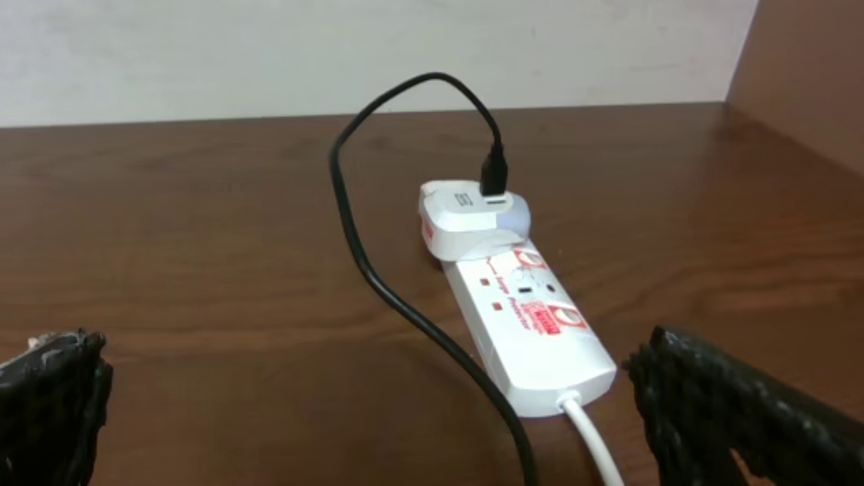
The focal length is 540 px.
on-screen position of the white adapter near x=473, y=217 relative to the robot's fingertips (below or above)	above
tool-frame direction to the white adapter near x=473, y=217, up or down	down
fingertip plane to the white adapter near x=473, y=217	233 mm
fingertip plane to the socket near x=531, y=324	167 mm
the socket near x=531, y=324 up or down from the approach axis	down
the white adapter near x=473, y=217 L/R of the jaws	right
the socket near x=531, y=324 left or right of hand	right
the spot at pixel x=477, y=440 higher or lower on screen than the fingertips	lower
